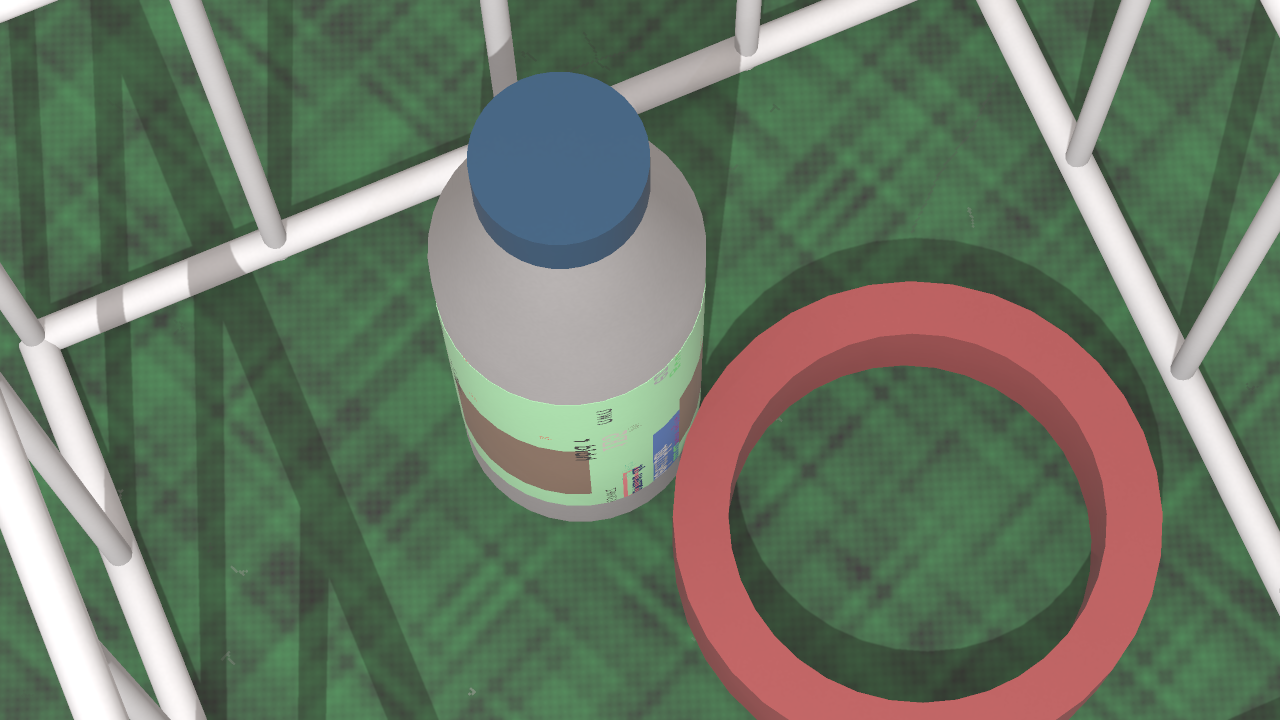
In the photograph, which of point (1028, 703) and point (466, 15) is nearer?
point (1028, 703)

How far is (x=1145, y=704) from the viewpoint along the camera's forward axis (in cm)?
65.8

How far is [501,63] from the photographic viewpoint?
633 millimetres

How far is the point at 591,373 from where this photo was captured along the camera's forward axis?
562mm

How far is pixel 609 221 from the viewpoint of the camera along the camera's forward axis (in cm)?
52.1

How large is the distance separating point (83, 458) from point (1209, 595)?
0.235 metres

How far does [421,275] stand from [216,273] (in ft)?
0.142

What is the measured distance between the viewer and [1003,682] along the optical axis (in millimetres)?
660

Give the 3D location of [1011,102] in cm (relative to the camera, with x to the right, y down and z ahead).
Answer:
(8.0, -5.6, 69.4)

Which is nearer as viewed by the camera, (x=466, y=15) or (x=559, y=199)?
(x=559, y=199)

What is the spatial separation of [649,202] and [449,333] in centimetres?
5.4

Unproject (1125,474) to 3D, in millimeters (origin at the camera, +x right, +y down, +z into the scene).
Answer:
(98, 23, 647)

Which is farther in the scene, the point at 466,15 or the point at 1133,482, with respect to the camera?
the point at 466,15

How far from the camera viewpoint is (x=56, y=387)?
0.669m

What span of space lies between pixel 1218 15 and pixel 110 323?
0.248m

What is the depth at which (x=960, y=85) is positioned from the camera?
2.281 feet

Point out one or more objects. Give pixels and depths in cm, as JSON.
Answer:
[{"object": "bottle", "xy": [571, 299], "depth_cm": 54.4}]

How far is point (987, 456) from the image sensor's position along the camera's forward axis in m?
0.673
